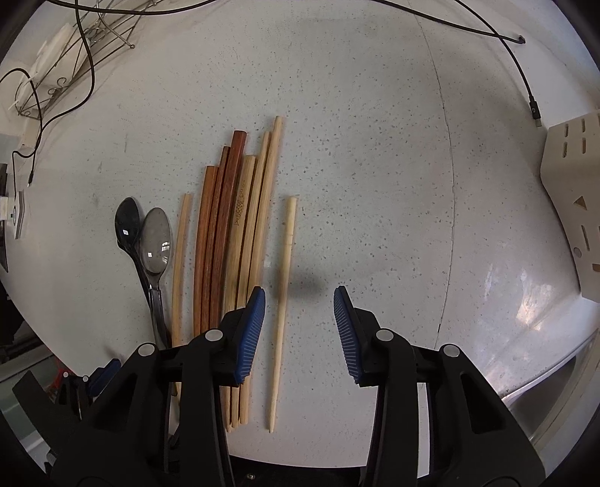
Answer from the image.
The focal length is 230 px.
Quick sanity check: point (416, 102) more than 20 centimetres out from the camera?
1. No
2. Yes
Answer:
1
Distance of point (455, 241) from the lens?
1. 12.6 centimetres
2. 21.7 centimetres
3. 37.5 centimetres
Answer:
1
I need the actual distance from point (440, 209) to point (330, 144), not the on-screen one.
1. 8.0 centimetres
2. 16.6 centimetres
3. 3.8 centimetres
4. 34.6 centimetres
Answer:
1
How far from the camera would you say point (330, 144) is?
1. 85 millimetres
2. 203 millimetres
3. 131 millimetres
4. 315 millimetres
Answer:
3
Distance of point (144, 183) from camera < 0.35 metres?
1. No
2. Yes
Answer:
2
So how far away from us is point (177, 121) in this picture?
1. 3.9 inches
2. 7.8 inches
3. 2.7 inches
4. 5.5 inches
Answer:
4
